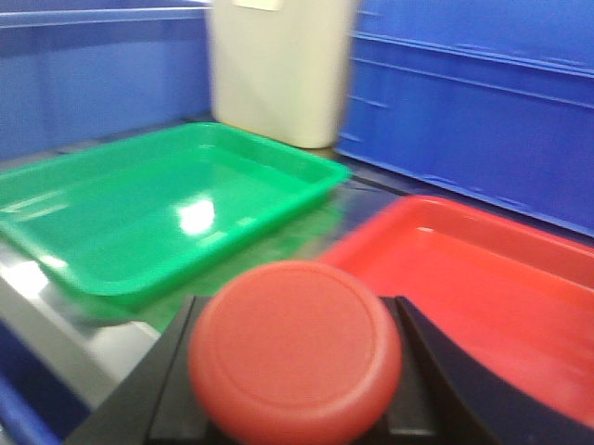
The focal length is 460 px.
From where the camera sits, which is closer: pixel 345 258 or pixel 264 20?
pixel 345 258

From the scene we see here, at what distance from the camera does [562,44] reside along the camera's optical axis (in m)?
0.448

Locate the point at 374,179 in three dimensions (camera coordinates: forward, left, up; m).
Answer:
(0.592, -0.099, 0.038)

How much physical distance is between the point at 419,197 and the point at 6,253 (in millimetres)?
379

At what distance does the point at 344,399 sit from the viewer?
7.3 centimetres

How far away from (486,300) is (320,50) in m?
0.375

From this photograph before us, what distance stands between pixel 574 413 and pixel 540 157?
28.5 cm

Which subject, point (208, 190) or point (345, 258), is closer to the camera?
point (345, 258)

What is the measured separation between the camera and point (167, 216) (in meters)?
0.467

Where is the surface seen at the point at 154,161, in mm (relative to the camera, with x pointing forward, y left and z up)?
(590, 185, 60)

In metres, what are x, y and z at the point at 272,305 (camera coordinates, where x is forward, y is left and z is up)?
(0.087, 0.005, -0.019)

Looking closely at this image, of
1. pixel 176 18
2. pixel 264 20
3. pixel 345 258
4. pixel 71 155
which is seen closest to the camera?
pixel 345 258

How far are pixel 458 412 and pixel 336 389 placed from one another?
19 millimetres

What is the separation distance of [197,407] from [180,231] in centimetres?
37.4

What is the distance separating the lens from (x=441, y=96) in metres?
0.534

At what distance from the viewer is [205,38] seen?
732 millimetres

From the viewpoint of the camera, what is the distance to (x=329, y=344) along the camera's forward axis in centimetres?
8.1

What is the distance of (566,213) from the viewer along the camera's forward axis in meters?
0.492

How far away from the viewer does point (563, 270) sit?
0.411m

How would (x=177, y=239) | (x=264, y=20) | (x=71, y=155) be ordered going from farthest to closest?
(x=264, y=20), (x=71, y=155), (x=177, y=239)

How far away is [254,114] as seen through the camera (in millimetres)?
690

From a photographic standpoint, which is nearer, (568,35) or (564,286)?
(564,286)
